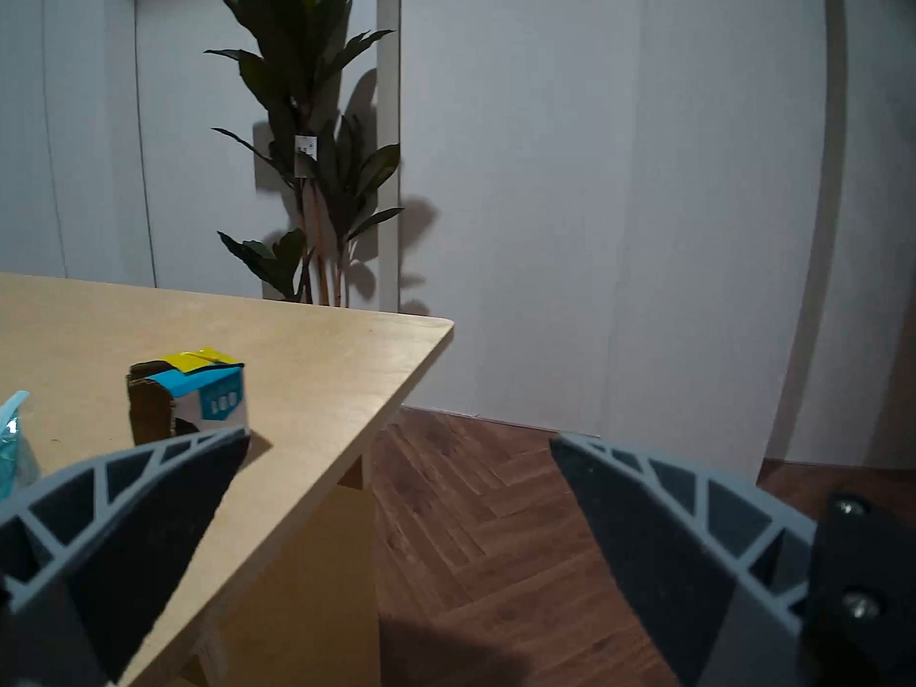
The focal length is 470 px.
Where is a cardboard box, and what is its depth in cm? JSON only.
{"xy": [184, 393], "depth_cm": 24.5}
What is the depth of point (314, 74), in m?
1.385
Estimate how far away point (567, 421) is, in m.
1.719
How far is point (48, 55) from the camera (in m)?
1.932
